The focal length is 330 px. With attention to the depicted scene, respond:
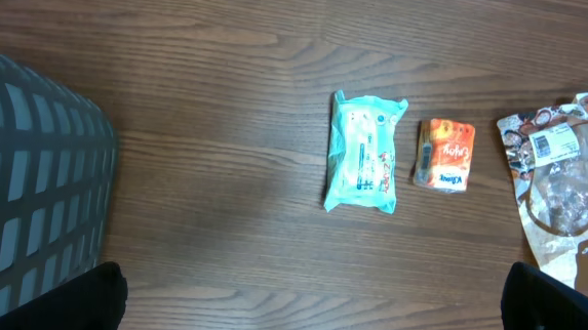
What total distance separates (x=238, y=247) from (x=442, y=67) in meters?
0.311

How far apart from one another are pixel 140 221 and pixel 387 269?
0.284 metres

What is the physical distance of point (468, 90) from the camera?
388mm

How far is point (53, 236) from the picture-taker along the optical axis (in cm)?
21.3

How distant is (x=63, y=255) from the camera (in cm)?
23.3

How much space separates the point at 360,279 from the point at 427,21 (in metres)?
0.307

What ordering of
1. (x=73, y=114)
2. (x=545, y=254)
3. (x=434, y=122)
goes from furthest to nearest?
1. (x=545, y=254)
2. (x=434, y=122)
3. (x=73, y=114)

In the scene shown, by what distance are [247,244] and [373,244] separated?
14.4 centimetres

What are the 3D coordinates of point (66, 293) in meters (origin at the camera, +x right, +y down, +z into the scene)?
(-0.050, 0.028, 0.072)

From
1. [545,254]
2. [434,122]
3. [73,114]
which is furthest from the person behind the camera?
[545,254]

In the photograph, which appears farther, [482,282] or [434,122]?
[482,282]

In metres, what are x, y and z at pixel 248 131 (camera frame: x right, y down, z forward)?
(-0.049, -0.036, 0.364)

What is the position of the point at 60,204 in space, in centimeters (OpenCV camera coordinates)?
(-15.1, 2.6, 21.4)

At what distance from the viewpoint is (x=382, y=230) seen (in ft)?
1.270

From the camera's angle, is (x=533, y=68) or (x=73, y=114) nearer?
(x=73, y=114)

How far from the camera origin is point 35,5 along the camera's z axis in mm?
334

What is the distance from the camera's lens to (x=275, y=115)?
366mm

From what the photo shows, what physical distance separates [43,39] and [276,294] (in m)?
0.365

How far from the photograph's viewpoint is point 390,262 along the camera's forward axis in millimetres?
391

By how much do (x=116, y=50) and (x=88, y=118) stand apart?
127mm

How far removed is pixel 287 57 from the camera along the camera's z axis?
1.193 ft

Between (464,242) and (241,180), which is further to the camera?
(464,242)

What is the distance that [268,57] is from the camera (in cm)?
36.1
